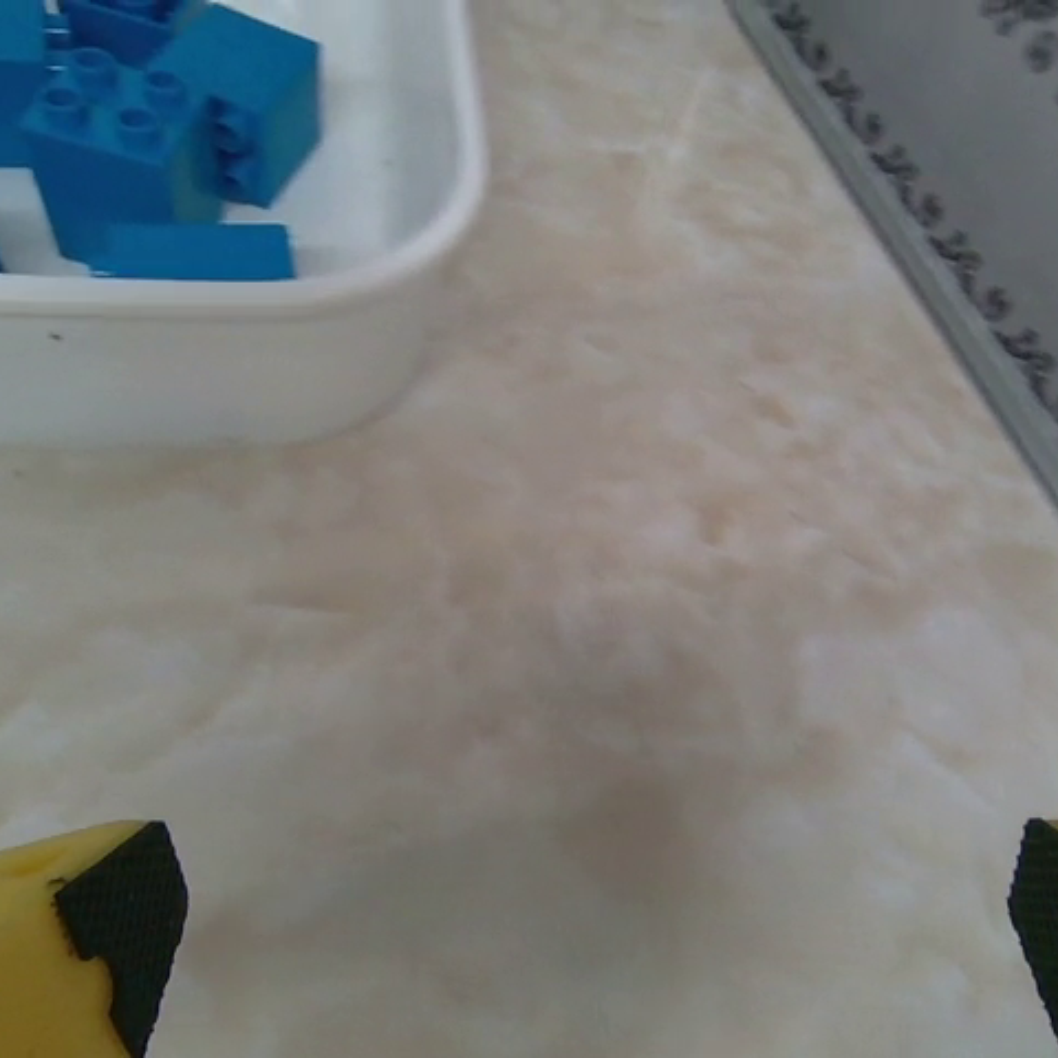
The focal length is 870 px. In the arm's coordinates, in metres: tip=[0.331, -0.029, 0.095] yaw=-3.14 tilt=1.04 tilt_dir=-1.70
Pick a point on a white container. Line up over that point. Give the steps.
White container: pixel (47, 353)
Going straight down, the gripper lands at: (500, 966)
Error right in the image ≈ -0.094 m
Error up in the image ≈ 0.092 m
Image right, in the arm's axes = (cos(yaw), sin(yaw)) = (cos(-3.14), sin(-3.14)) = (-1.000, -0.002)
Image up, in the arm's axes = (-sin(yaw), cos(yaw)) = (0.002, -1.000)
Move = error right · image right + error up · image up = -0.094 · (-1.000, -0.002) + 0.092 · (0.002, -1.000) = (0.094, -0.092) m
Goal = tip + move = (0.331, -0.029) + (0.094, -0.092) = (0.425, -0.121) m
Length of the move = √(0.094² + (-0.092)²) = 0.132 m
Lined up before the move (within 0.02 m)? 0.132 ≥ 0.02, so no
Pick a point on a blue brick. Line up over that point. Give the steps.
Blue brick: pixel (144, 38)
Going straight down, the gripper lands at: (500, 966)
Error right in the image ≈ -0.119 m
Error up in the image ≈ 0.232 m
Image right, in the arm's axes = (cos(yaw), sin(yaw)) = (cos(-3.14), sin(-3.14)) = (-1.000, -0.002)
Image up, in the arm's axes = (-sin(yaw), cos(yaw)) = (0.002, -1.000)
Move = error right · image right + error up · image up = -0.119 · (-1.000, -0.002) + 0.232 · (0.002, -1.000) = (0.119, -0.232) m
Goal = tip + move = (0.331, -0.029) + (0.119, -0.232) = (0.450, -0.261) m
Length of the move = √(0.119² + (-0.232)²) = 0.261 m
Lined up before the move (within 0.02 m)? 0.261 ≥ 0.02, so no
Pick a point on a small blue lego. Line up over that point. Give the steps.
Small blue lego: pixel (144, 252)
Going straight down, the gripper lands at: (500, 966)
Error right in the image ≈ -0.092 m
Error up in the image ≈ 0.136 m
Image right, in the arm's axes = (cos(yaw), sin(yaw)) = (cos(-3.14), sin(-3.14)) = (-1.000, -0.002)
Image up, in the arm's axes = (-sin(yaw), cos(yaw)) = (0.002, -1.000)
Move = error right · image right + error up · image up = -0.092 · (-1.000, -0.002) + 0.136 · (0.002, -1.000) = (0.092, -0.136) m
Goal = tip + move = (0.331, -0.029) + (0.092, -0.136) = (0.423, -0.165) m
Length of the move = √(0.092² + (-0.136)²) = 0.164 m
Lined up before the move (within 0.02 m)? 0.164 ≥ 0.02, so no
